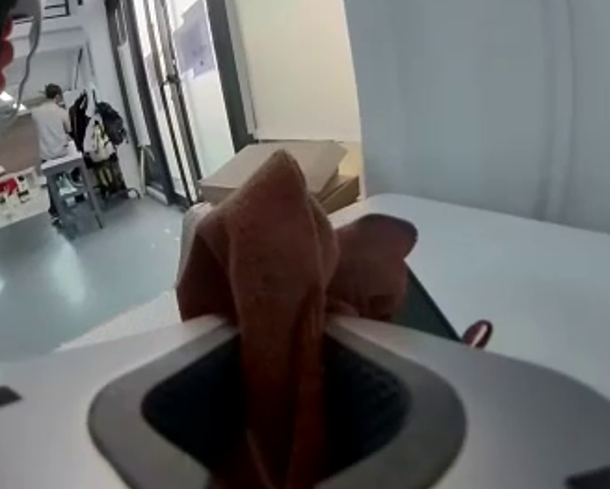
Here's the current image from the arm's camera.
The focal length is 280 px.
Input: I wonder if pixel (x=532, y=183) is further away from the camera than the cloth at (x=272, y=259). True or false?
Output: true
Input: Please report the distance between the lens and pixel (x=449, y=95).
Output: 410 mm
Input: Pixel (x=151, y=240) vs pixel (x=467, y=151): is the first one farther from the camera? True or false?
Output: true
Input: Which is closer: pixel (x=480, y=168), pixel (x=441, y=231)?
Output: pixel (x=441, y=231)
